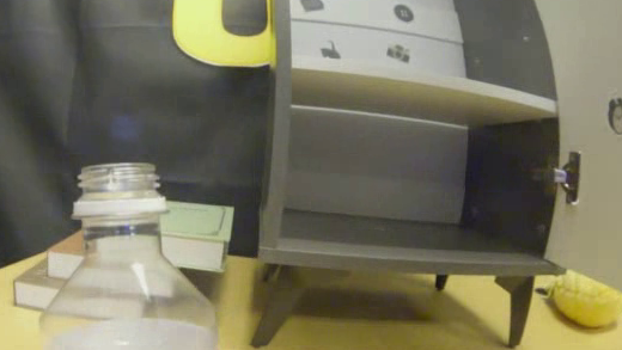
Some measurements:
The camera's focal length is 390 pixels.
Judge whether the spot at pixel x=456, y=105 lies more than 20cm away from the camera. True or false?
True
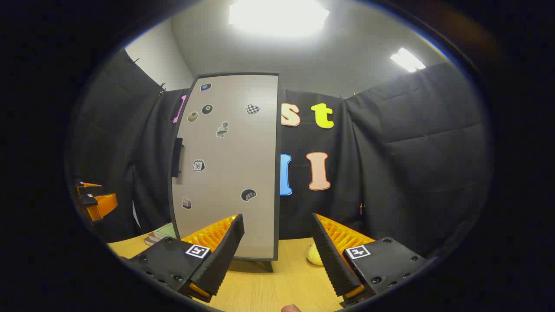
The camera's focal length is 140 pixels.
Judge whether the spot at pixel x=287, y=222 lies more than 66cm away from the camera. True or false?
True
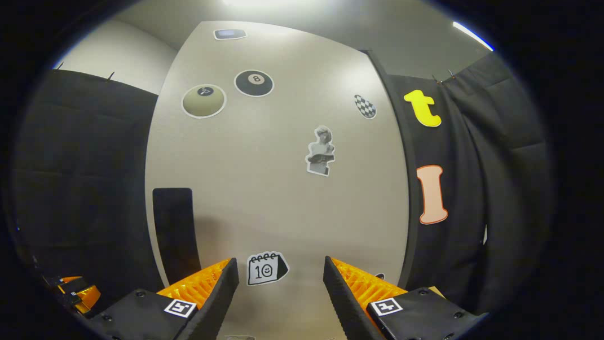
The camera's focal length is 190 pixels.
Judge whether the spot at pixel x=184, y=141 lies more than 10cm away from the camera. True or false?
True
